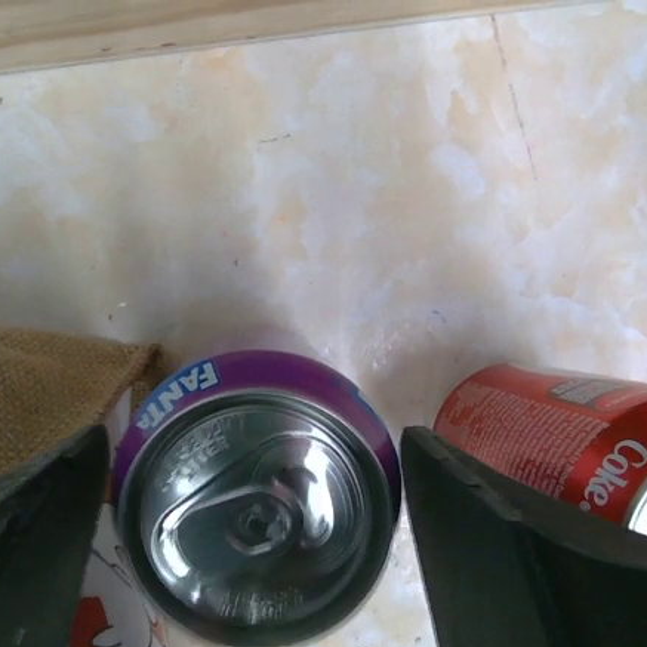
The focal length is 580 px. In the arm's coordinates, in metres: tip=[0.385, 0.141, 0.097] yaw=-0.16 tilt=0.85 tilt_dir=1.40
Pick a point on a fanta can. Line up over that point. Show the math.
Fanta can: pixel (256, 518)
Spot straight below the gripper: (256, 438)
Gap right in the image ≈ 0.001 m
Gap up in the image ≈ -0.010 m
Image right, in the arm's axes = (cos(yaw), sin(yaw)) = (cos(-0.16), sin(-0.16)) = (0.987, -0.159)
Image up, in the arm's axes = (-sin(yaw), cos(yaw)) = (0.159, 0.987)
Move = gap right × image right + gap up × image up = 0.001 × (0.987, -0.159) + (-0.010) × (0.159, 0.987) = (-0.001, -0.010) m
Target = tip + move = (0.385, 0.141) + (-0.001, -0.010) = (0.384, 0.131) m
Length of the move = √((-0.001)² + (-0.010)²) = 0.010 m
Lined up to begin with (within 0.02 m)? 0.010 < 0.02, so yes
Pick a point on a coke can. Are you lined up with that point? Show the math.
Coke can: pixel (567, 436)
Spot straight below the gripper: (256, 438)
Gap right in the image ≈ 0.079 m
Gap up in the image ≈ 0.003 m
Image right, in the arm's axes = (cos(yaw), sin(yaw)) = (cos(-0.16), sin(-0.16)) = (0.987, -0.159)
Image up, in the arm's axes = (-sin(yaw), cos(yaw)) = (0.159, 0.987)
Move = gap right × image right + gap up × image up = 0.079 × (0.987, -0.159) + 0.003 × (0.159, 0.987) = (0.078, -0.010) m
Target = tip + move = (0.385, 0.141) + (0.078, -0.010) = (0.463, 0.131) m
Length of the move = √(0.078² + (-0.010)²) = 0.079 m
Lined up (within 0.02 m)? 0.079 ≥ 0.02, so no
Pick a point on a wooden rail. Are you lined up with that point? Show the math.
Wooden rail: pixel (168, 22)
Spot straight below the gripper: (256, 438)
Gap right in the image ≈ -0.031 m
Gap up in the image ≈ 0.134 m
Image right, in the arm's axes = (cos(yaw), sin(yaw)) = (cos(-0.16), sin(-0.16)) = (0.987, -0.159)
Image up, in the arm's axes = (-sin(yaw), cos(yaw)) = (0.159, 0.987)
Move = gap right × image right + gap up × image up = -0.031 × (0.987, -0.159) + 0.134 × (0.159, 0.987) = (-0.009, 0.137) m
Target = tip + move = (0.385, 0.141) + (-0.009, 0.137) = (0.376, 0.278) m
Length of the move = √((-0.009)² + 0.137²) = 0.137 m
Lined up (within 0.02 m)? 0.137 ≥ 0.02, so no
